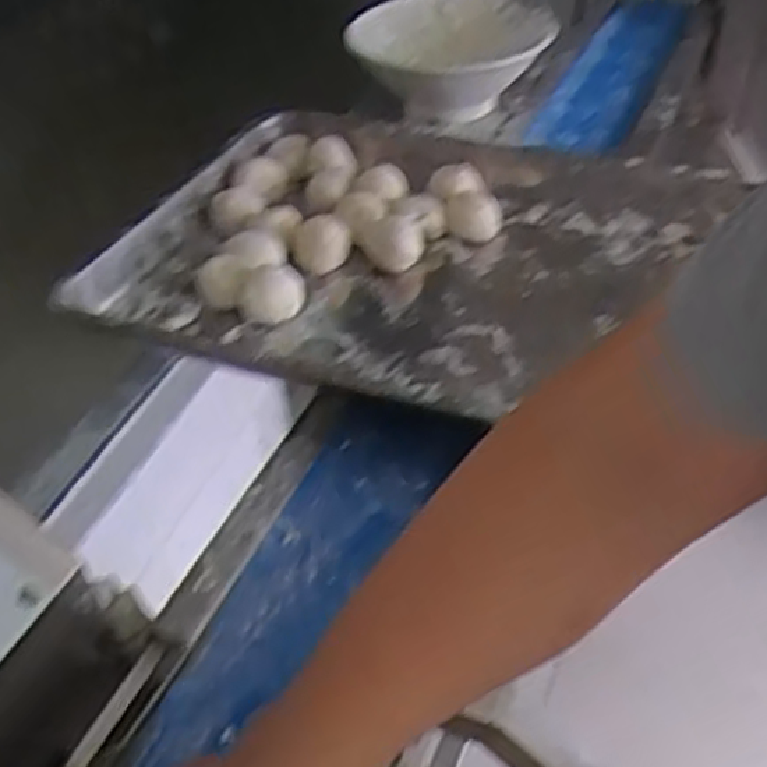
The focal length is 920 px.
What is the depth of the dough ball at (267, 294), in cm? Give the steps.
Opposite edges: (237, 297), (306, 296)
Real size ~ 5.9 cm
Apparent size = sqrt((306 - 237)**2 + (297 - 296)**2) = 69 px
Distance from the camera = focal length * real size / apparent size = 920 * 5.9 / 69 = 78.7 cm
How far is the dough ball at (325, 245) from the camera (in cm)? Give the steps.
Opposite edges: (320, 214), (320, 276)
Real size ~ 5.6 cm
Apparent size = 276 - 214 = 62 px
Distance from the camera = focal length * real size / apparent size = 920 * 5.6 / 62 = 83.1 cm
